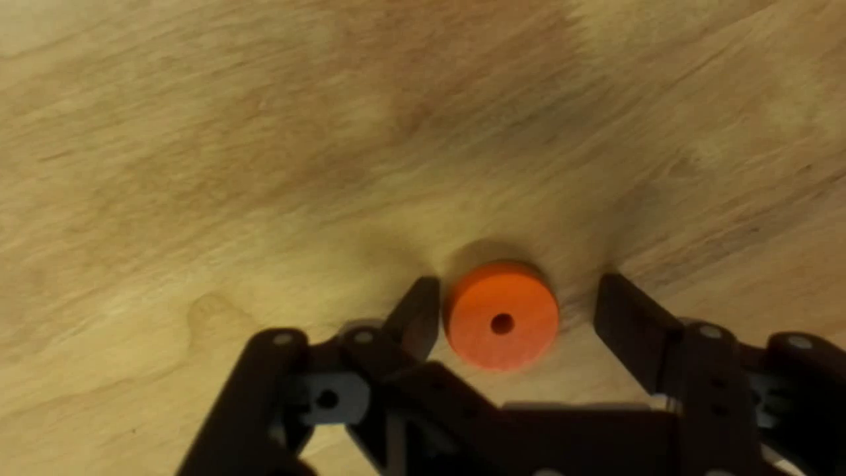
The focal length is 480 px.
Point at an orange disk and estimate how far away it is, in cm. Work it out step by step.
Location: (500, 313)
Edges: (453, 348), (546, 286)
Size in the image = √((546 − 453)² + (348 − 286)²) = 112 px
True size ≈ 3.5 cm
Distance = focal length × true size / size in the image = 480 × 3.5 / 112 = 15.0 cm
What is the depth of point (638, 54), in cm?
14.0
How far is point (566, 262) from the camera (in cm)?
15.9
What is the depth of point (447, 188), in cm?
14.8
